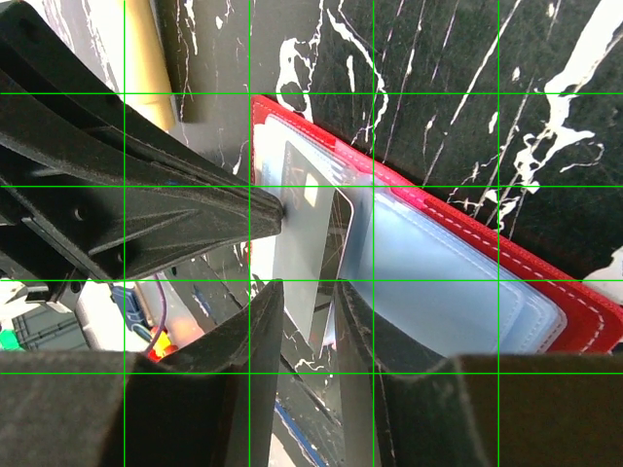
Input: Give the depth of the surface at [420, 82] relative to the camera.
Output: 10.8 centimetres
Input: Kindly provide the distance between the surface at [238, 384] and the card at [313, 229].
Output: 10.2 centimetres
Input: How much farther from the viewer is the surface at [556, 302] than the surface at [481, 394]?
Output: 6.4 centimetres
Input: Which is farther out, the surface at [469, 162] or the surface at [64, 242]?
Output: the surface at [64, 242]
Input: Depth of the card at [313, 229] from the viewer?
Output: 15.7 centimetres
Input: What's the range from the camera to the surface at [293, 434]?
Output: 31.5 centimetres
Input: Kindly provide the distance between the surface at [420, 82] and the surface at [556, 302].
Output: 6.9 centimetres
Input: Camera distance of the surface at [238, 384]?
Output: 5.9 centimetres
